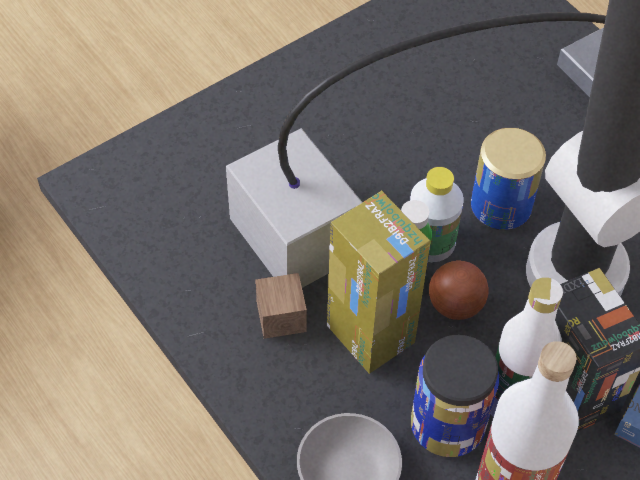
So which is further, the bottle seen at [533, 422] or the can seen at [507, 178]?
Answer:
The can.
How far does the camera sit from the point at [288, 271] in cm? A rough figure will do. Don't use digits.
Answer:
One hundred forty-one centimetres.
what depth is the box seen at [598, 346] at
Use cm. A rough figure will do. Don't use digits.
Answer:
One hundred twenty-four centimetres.
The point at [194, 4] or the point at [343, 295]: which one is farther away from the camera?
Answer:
The point at [194, 4].
